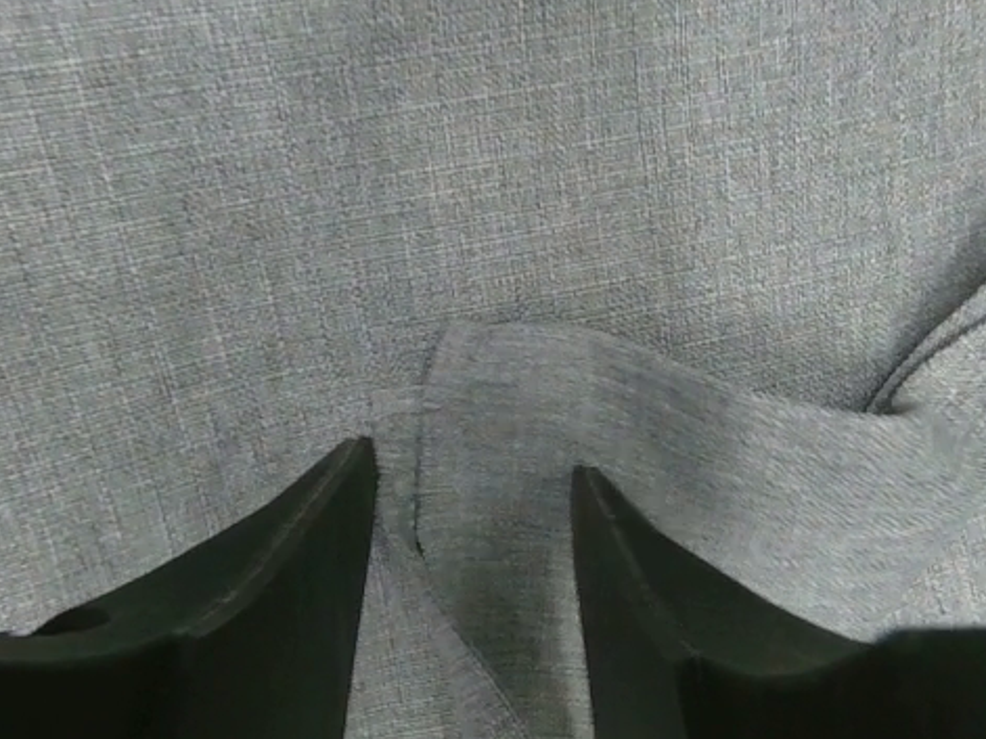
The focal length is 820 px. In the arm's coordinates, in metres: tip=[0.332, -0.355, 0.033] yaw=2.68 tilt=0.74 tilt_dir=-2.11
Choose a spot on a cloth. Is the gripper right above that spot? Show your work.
Cloth: pixel (737, 193)
Spot straight below the gripper: (467, 474)
Gap right in the picture ≈ 0.052 m
Gap up in the picture ≈ 0.054 m
Picture right, in the arm's axes = (cos(yaw), sin(yaw)) = (cos(2.68), sin(2.68)) = (-0.895, 0.445)
Picture up, in the arm's axes = (-sin(yaw), cos(yaw)) = (-0.445, -0.895)
Move = gap right · picture right + gap up · picture up = 0.052 · (-0.895, 0.445) + 0.054 · (-0.445, -0.895) = (-0.071, -0.025) m
Goal = tip + move = (0.332, -0.355) + (-0.071, -0.025) = (0.261, -0.380) m
Length of the move = √((-0.071)² + (-0.025)²) = 0.075 m
Lined up (within 0.02 m)? 0.075 ≥ 0.02, so no
